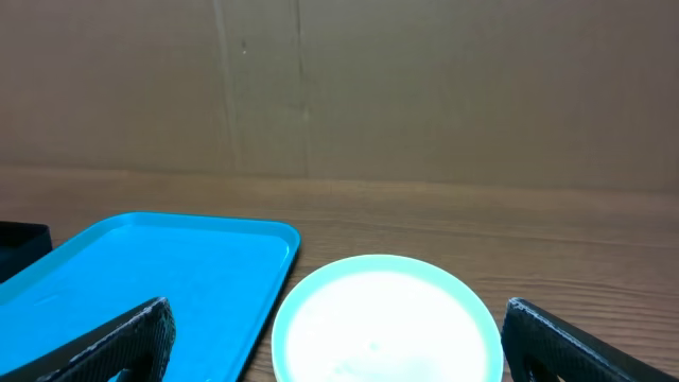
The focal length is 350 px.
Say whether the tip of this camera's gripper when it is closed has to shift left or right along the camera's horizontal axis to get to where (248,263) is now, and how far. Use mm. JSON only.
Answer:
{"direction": "left", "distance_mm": 106}

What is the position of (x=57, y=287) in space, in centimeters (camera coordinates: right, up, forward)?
(-31.7, -11.1, 38.8)

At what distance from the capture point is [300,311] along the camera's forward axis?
0.324 meters

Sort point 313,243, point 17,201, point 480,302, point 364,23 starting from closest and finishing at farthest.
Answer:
point 480,302, point 313,243, point 364,23, point 17,201

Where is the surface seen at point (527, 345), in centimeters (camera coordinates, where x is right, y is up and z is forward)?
(4.6, -3.8, 8.3)

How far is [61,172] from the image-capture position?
0.726 metres

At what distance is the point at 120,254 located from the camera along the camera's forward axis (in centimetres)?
44.3

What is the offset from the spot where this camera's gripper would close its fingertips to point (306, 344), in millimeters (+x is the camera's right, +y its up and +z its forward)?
(-26, -100, 205)

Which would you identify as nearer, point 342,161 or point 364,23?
point 364,23

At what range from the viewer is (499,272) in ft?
1.280

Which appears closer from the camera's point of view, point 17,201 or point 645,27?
point 645,27

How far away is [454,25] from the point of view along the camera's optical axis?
1.686 ft

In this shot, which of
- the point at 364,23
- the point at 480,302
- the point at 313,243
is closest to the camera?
the point at 480,302

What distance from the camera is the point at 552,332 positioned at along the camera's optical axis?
74mm

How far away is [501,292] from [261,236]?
302mm

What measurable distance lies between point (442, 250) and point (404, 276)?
0.096 meters

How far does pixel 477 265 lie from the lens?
401 millimetres

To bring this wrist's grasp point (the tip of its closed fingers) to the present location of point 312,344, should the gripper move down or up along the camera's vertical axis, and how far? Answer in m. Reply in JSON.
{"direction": "down", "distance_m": 0.100}

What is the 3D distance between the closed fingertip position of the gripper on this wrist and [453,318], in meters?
0.260

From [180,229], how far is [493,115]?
51.5 cm

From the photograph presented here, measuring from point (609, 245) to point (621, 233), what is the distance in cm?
4.1

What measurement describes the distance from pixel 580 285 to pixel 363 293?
0.235 meters

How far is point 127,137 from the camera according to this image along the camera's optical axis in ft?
2.269

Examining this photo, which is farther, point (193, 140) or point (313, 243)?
point (193, 140)

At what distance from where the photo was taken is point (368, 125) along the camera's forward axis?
1.961ft

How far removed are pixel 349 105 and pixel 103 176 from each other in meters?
0.521

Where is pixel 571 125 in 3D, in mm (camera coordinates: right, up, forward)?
(373, 102, 542)
